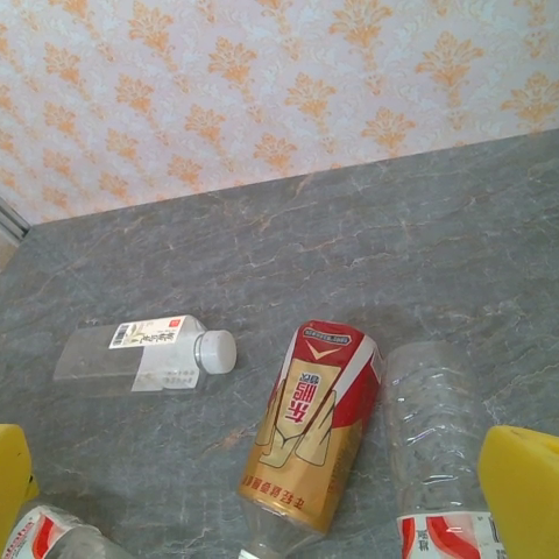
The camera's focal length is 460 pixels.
Given the red-and-white label at pixel (448, 537) and the white label at pixel (155, 333), which one is farther from the end-effector's fingertips?
a: the white label
b: the red-and-white label
a: the white label
On the screen, to get to the white label at pixel (155, 333), which vertical direction does the orange-brown label at pixel (316, 426) need to take?
a: down
b: up
b: up
in the image, relative to the white label at pixel (155, 333), is the orange-brown label at pixel (316, 426) left or right?
a: left
b: right
b: right
Benchmarked against the white label at pixel (155, 333), is the orange-brown label at pixel (316, 426) farther or closer from the viewer's standpoint?
a: closer
b: farther
a: closer
